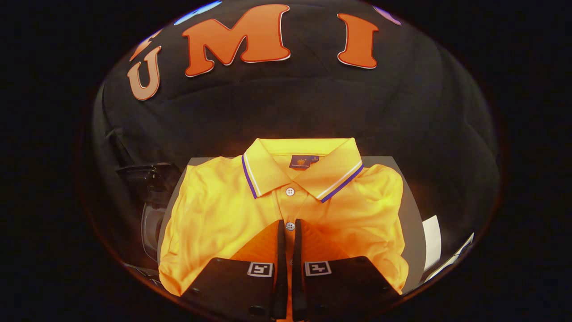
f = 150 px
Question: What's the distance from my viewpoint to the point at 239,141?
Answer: 627 millimetres

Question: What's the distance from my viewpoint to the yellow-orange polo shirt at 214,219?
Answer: 150 millimetres

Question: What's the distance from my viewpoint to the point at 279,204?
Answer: 162 millimetres

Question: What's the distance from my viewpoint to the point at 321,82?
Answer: 412 millimetres

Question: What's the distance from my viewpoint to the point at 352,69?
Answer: 356 millimetres

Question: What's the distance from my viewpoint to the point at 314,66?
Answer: 363 millimetres

